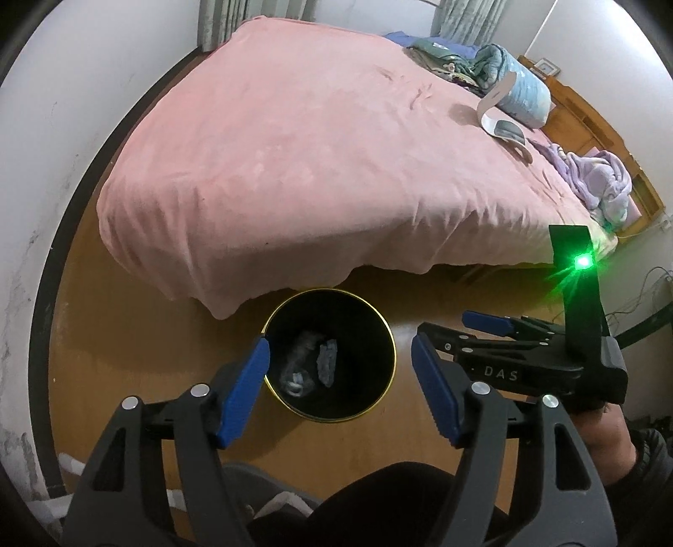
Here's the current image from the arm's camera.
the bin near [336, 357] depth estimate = 25.2 in.
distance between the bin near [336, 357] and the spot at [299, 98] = 25.6 in.
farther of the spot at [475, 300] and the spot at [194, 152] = The spot at [475, 300].
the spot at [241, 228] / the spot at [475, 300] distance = 35.5 in.
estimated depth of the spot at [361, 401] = 18.0 in.
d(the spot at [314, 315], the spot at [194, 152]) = 16.5 in.
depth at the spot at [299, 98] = 20.2 in.
